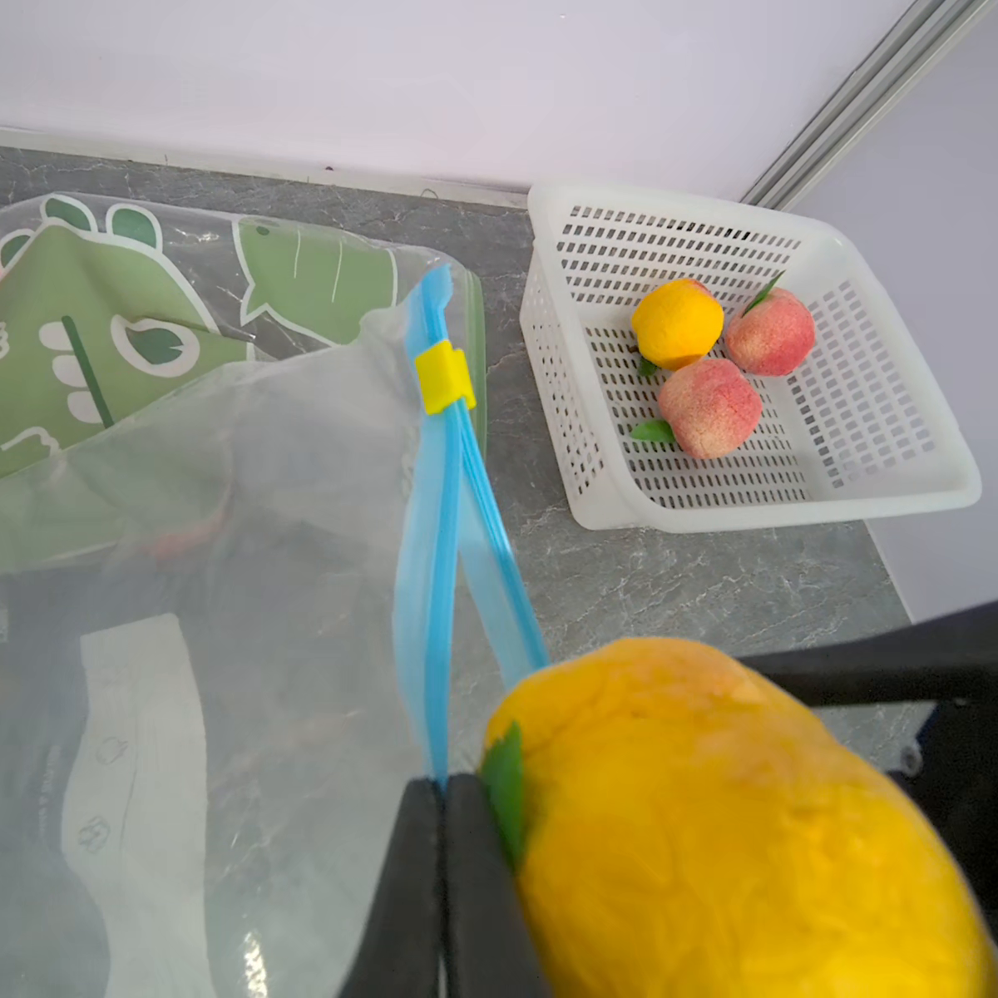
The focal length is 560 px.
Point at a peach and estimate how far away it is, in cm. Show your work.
Pixel: (712, 407)
Edges: (688, 365), (735, 449)
Apparent size = sqrt((735 - 688)^2 + (449 - 365)^2) = 96 px
Real size: about 7.2 cm
Depth = focal length * real size / apparent size = 560 * 7.2 / 96 = 42.0 cm
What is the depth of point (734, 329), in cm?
52.7
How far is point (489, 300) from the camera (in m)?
0.49
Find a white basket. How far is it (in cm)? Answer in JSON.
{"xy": [856, 448], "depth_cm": 49.5}
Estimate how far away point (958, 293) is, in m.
0.51
